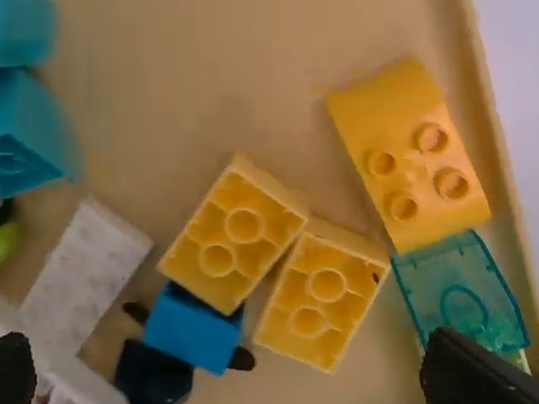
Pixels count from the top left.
Operator: Hand placement for shoving the orange-yellow block at (x=409, y=153) away from the gripper: right or left side of it, from the camera's view?
a) left
b) right
Robot: a)
Operator: Reading the picture like a line of English text, which of the small blue block at (x=195, y=329) or the orange-yellow block at (x=409, y=153) would you reach first?
a) the small blue block
b) the orange-yellow block
Robot: a)
